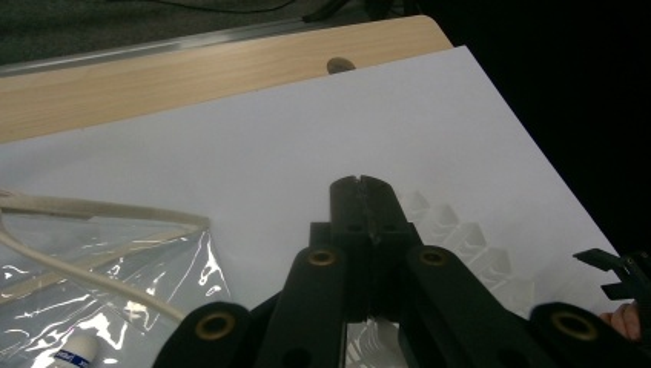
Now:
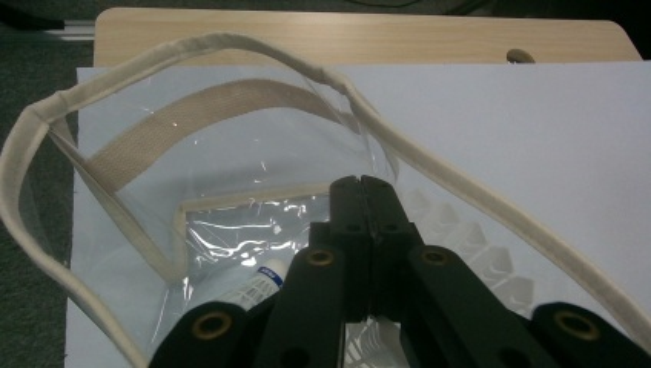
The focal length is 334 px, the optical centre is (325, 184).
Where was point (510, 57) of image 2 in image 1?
[333, 66]
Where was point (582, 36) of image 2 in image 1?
[399, 33]
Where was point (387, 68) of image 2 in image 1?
[198, 106]
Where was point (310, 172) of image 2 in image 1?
[122, 232]
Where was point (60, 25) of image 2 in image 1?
out of view
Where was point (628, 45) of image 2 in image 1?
[440, 35]
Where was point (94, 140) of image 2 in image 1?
out of view
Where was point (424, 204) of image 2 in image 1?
[247, 234]
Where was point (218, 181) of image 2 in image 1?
[14, 268]
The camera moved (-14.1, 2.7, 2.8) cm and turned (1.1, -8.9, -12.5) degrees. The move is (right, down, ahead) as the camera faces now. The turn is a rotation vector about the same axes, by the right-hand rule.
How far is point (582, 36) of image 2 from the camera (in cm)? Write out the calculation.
Match in image 1: (399, 33)
Lens distortion: small
With the camera's turn undone = (399, 33) rotated by (-1.1, 8.9, 12.5) degrees = (487, 59)
Parallax in x = 487 - 582 = -95 px
Pixels from centre = 487 - 325 = 162 px
Depth = (focal length · move right - pixels from centre · move ahead) / parallax = (334 · (-14.1) - 162 · 2.8) / (-95) = (-4709.4 - 453.6) / (-95) = -5163 / (-95) = 54.3 cm
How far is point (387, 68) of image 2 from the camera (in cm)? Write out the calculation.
Match in image 1: (198, 106)
Lens distortion: small
With the camera's turn undone = (198, 106) rotated by (-1.1, 8.9, 12.5) degrees = (273, 97)
Parallax in x = 273 - 387 = -114 px
Pixels from centre = 273 - 325 = -52 px
Depth = (focal length · move right - pixels from centre · move ahead) / parallax = (334 · (-14.1) - (-52) · 2.8) / (-114) = (-4709.4 - (-145.6)) / (-114) = -4563.8 / (-114) = 40.0 cm
